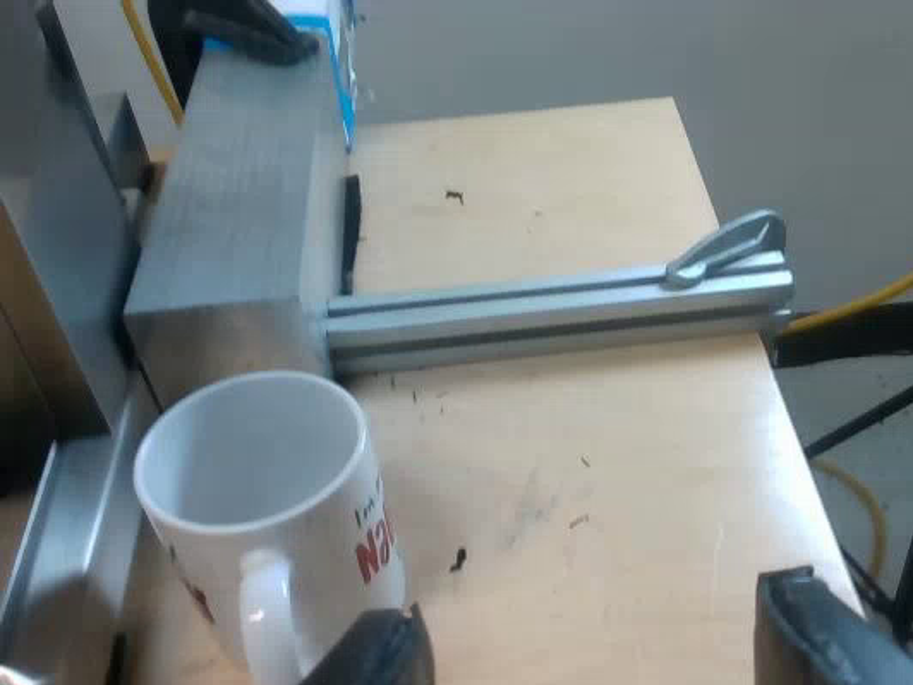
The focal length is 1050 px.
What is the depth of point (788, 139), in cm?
136.0
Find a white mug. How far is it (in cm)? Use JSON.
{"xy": [258, 479], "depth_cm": 43.2}
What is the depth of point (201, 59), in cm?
64.7
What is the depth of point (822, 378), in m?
1.63
